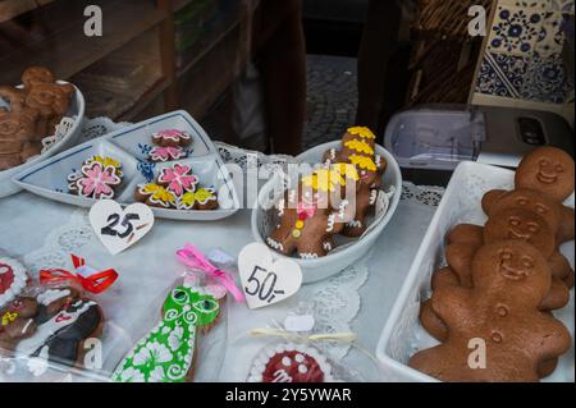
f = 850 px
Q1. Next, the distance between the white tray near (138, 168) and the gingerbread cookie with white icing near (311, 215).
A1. 26.9 cm

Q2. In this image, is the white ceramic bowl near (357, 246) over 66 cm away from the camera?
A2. Yes

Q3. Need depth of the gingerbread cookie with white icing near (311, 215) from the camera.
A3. 91.0 cm

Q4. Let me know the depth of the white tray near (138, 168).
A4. 106.6 cm

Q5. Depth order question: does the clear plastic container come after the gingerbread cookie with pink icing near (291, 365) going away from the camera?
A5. Yes

